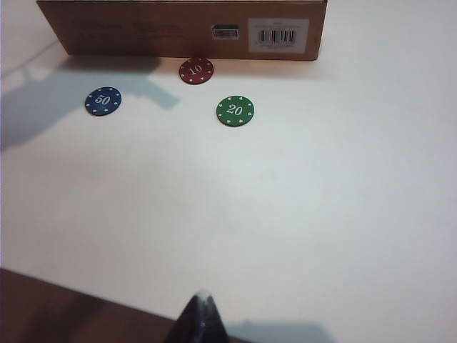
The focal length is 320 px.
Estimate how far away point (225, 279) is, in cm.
24.9
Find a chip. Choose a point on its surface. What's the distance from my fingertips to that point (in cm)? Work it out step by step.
Where the fingertips would meet: at (202, 297), depth ≈ 9.6 cm
Chip: at (196, 70), depth ≈ 36.0 cm
Forward = object depth − fingertip depth = 36.0 − 9.6 = 26.4 cm
Right of the fingertips ≈ -3.1 cm
Down from the fingertips ≈ -14.8 cm
Distance = √(forward² + right² + down²) = √(26.4² + (-3.1)² + (-14.8)²) = 30.4 cm
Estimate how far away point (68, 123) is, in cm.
33.7
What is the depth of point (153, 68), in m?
0.369
